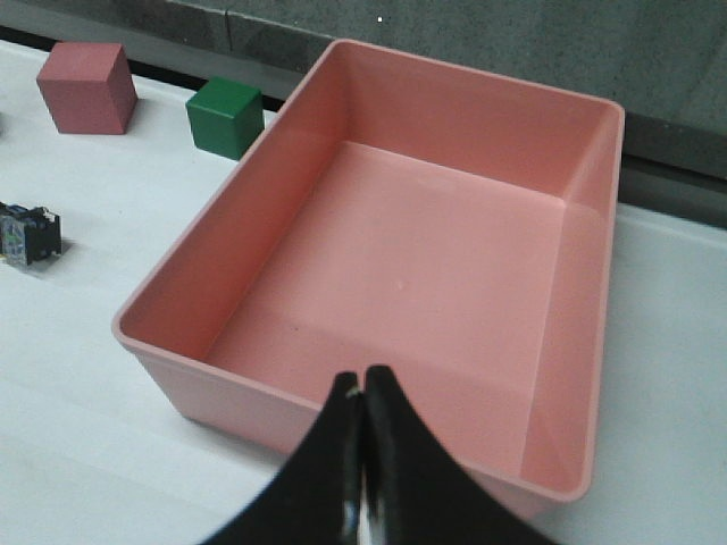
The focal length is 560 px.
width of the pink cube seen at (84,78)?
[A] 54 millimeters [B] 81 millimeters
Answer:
[B]
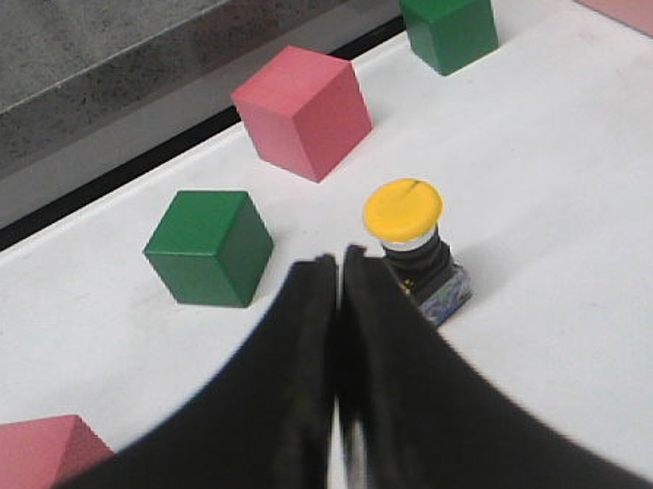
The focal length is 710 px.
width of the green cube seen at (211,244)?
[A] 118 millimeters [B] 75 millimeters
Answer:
[B]
